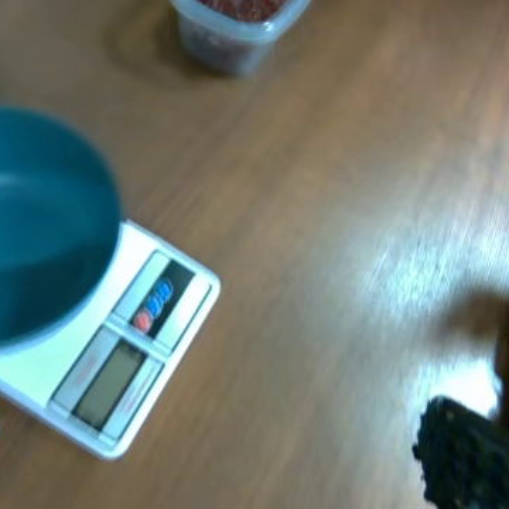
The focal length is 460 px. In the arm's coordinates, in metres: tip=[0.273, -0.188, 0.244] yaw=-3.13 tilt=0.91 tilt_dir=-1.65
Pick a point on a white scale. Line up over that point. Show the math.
White scale: at (86, 375)
Spot straight below the gripper: (170, 458)
Offset right in the picture ≈ -0.062 m
Offset up in the picture ≈ 0.053 m
Picture right, in the arm's axes = (cos(yaw), sin(yaw)) = (cos(-3.13), sin(-3.13)) = (-1.000, -0.012)
Picture up, in the arm's axes = (-sin(yaw), cos(yaw)) = (0.012, -1.000)
Move = offset right × picture right + offset up × picture up = -0.062 × (-1.000, -0.012) + 0.053 × (0.012, -1.000) = (0.063, -0.052) m
Target = tip + move = (0.273, -0.188) + (0.063, -0.052) = (0.336, -0.240) m
Length of the move = √(0.063² + (-0.052)²) = 0.082 m
Lined up before the move (within 0.02 m)? 0.082 ≥ 0.02, so no
